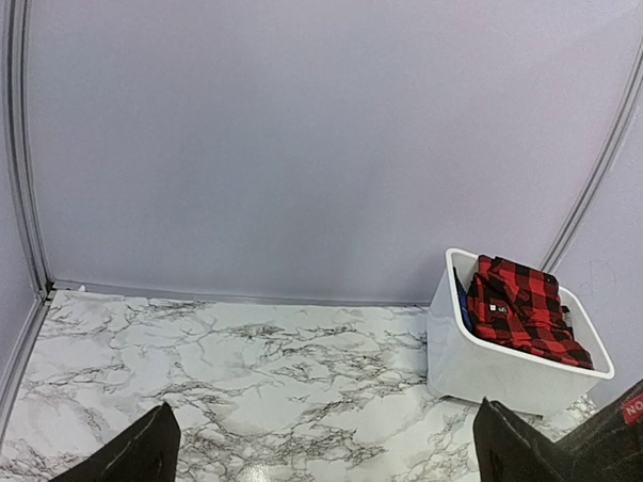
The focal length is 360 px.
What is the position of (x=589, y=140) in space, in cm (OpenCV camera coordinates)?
(63.5, -24.0, 66.9)

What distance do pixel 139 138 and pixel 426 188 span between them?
50.4 centimetres

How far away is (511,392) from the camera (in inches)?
20.22

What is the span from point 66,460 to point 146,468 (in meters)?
0.430

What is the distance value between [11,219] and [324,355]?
0.596 metres

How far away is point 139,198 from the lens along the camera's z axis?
53.8 cm

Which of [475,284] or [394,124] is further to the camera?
[475,284]

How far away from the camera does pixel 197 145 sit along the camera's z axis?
51.6cm

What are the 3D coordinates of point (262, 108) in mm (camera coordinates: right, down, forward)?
(-87, -198, 507)

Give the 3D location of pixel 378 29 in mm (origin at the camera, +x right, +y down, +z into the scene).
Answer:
(84, -317, 471)

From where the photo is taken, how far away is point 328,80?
1.652ft

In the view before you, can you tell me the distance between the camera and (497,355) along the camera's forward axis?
465mm

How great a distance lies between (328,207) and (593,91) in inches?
25.82

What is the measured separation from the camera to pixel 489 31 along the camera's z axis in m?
0.497

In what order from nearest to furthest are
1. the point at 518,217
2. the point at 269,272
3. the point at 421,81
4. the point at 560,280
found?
1. the point at 421,81
2. the point at 269,272
3. the point at 518,217
4. the point at 560,280

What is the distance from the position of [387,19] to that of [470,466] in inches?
27.52

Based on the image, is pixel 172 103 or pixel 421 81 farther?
pixel 421 81

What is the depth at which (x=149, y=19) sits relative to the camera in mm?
393

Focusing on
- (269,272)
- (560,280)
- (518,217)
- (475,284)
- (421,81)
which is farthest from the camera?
(560,280)

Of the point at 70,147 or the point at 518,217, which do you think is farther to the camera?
the point at 518,217

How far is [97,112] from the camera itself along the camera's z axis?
44.4cm

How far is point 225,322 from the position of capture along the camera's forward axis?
24.04 inches

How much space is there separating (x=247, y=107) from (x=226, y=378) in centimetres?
40.9
